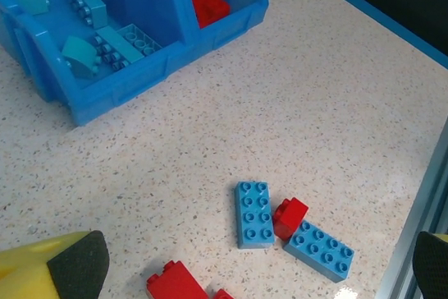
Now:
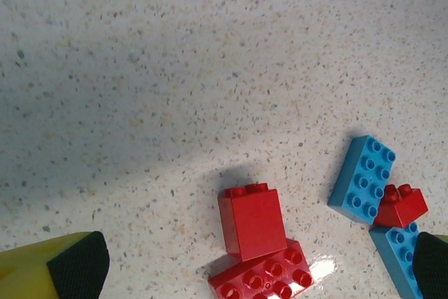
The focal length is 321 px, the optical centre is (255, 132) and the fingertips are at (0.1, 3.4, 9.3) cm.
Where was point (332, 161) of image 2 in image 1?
[227, 214]
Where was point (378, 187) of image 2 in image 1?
[264, 213]
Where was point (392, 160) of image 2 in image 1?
[265, 188]
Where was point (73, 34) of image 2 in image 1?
out of view
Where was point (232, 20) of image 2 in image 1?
[100, 161]
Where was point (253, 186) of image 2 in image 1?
[163, 268]
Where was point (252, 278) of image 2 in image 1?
out of view
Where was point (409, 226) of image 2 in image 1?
[302, 227]
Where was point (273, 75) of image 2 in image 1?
[150, 181]
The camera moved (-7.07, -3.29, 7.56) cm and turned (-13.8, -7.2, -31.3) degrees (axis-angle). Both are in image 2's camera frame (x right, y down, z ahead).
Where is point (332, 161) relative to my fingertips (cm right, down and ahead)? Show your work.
Match in image 1: (227, 214)
Lens distortion: small
Corrected for the turn = (227, 214) rotated by (13.8, 7.2, 31.3) degrees = (249, 123)
Shift in x = 249 - 332 = -83 px
Pixels from centre = 249 - 255 = -6 px
Depth = (focal length * move right - pixels from centre * move ahead) / shift = (321 * (-7.07) - (-6) * 7.56) / (-83) = (-2269.47 - (-45.36)) / (-83) = -2224.11 / (-83) = 26.8 cm
Right of the camera = (x - centre x) * depth / focal length = (332 - 255) * 26.8 / 321 = 6.4 cm
Down from the camera = (y - centre y) * depth / focal length = (161 - 132) * 26.8 / 321 = 2.4 cm
Offset = (right, down, depth) - fingertips = (6.4, 2.4, 26.8) - (0.1, 3.4, 9.3) = (6.3, -1.0, 17.5) cm
Is that point where the fingertips would close? no
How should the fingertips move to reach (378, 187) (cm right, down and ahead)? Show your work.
Match in image 1: (264, 213)
Lens distortion: small
Corrected for the turn = (264, 213) rotated by (13.8, 7.2, 31.3) degrees = (280, 142)
Shift in x = 280 - 378 = -98 px
Pixels from centre = 280 - 255 = 25 px
Depth = (focal length * move right - pixels from centre * move ahead) / shift = (321 * (-7.07) - 25 * 7.56) / (-98) = (-2269.47 - 189) / (-98) = -2458.47 / (-98) = 25.1 cm
Right of the camera = (x - centre x) * depth / focal length = (378 - 255) * 25.1 / 321 = 9.6 cm
Down from the camera = (y - centre y) * depth / focal length = (187 - 132) * 25.1 / 321 = 4.3 cm
Offset = (right, down, depth) - fingertips = (9.6, 4.3, 25.1) - (0.1, 3.4, 9.3) = (9.5, 0.9, 15.8) cm
Is that point where the fingertips would close? no
